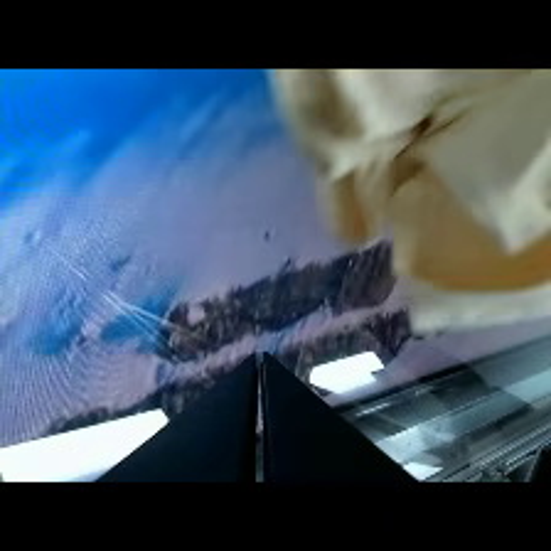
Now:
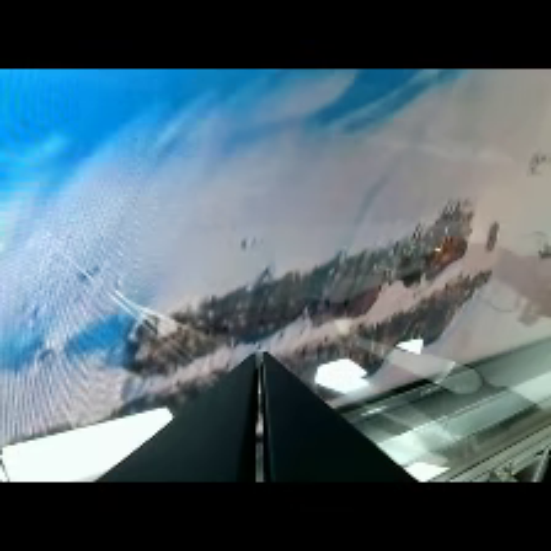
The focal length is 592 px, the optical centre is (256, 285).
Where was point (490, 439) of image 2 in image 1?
[484, 439]
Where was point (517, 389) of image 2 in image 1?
[510, 390]
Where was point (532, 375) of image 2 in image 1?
[525, 375]
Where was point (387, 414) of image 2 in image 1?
[380, 414]
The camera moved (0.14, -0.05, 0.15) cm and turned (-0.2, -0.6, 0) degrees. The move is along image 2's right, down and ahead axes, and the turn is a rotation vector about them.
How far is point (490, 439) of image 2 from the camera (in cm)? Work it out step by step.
Match in image 1: (484, 439)
Lens distortion: small
Without the rotation = (484, 439) rotated by (0.2, 0.6, 0) degrees = (491, 437)
Disparity in y = 437 - 439 = -2 px, too small to triangulate
Estimated depth: about 60.4 cm
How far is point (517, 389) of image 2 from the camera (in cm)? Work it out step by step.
Match in image 1: (510, 390)
Lens distortion: small
Without the rotation = (510, 390) rotated by (0.2, 0.6, 0) degrees = (517, 388)
Disparity in y = 388 - 389 = -1 px, too small to triangulate
Estimated depth: about 59.8 cm
